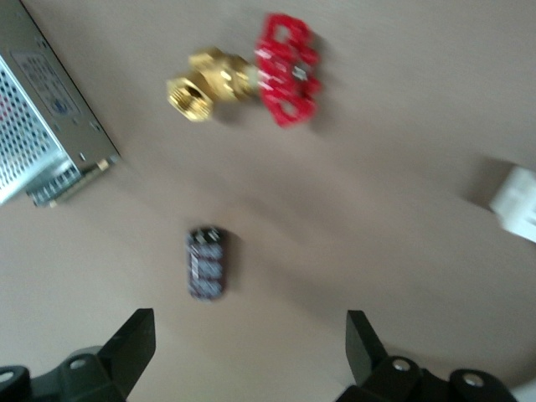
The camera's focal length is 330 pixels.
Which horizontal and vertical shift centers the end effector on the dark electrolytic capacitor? 1.3 in left; 1.2 in up
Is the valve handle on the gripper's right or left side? Right
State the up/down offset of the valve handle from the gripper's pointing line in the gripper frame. 5.0 in up
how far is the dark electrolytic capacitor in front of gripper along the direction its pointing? 2.3 in
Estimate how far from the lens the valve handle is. 5.5 in
